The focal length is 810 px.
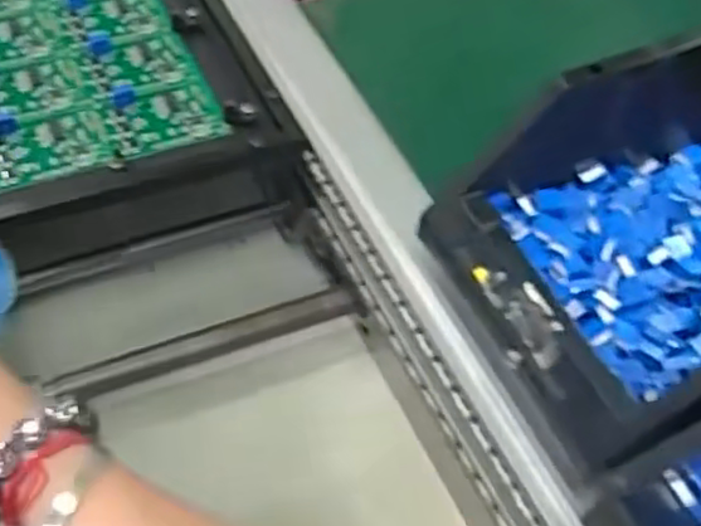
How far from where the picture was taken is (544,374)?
37.9 centimetres

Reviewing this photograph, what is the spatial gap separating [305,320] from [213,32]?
0.700 feet

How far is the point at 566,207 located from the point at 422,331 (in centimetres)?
9.9

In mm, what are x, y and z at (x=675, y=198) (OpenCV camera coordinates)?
(172, -33, 463)

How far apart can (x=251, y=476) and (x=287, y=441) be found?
0.106 ft

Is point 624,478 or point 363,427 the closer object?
point 624,478

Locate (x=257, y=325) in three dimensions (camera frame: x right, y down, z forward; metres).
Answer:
(-0.061, 0.041, 0.518)

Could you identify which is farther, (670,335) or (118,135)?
(118,135)

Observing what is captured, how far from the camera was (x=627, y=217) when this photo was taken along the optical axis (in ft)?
1.493

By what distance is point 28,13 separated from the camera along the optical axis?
555mm

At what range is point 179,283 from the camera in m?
0.568

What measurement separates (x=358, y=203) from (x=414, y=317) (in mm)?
79

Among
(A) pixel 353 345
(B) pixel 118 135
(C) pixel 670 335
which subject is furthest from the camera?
(A) pixel 353 345

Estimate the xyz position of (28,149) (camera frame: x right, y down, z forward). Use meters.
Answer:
(-0.198, -0.070, 0.481)

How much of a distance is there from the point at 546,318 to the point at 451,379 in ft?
0.242

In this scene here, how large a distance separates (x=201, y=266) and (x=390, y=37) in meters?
0.214

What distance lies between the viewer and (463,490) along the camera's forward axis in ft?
1.795

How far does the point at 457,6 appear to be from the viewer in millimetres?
607

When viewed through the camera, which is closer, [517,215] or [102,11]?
[517,215]

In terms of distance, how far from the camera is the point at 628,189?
1.517ft

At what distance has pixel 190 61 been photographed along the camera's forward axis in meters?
0.552

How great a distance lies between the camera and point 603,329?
1.358 ft

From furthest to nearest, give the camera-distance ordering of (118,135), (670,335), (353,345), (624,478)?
(353,345) > (118,135) > (670,335) > (624,478)
